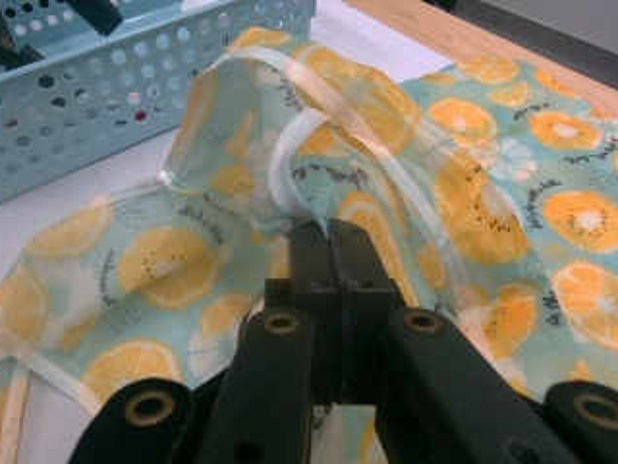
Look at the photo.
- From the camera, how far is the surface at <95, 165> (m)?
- roughly 0.30 m
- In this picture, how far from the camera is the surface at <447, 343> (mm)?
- roughly 68 mm
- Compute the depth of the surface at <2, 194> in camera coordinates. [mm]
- roughly 270 mm
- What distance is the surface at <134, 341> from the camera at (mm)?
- roughly 211 mm
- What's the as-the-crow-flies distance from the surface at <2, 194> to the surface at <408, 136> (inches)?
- roughly 10 in
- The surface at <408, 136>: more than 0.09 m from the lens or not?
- yes
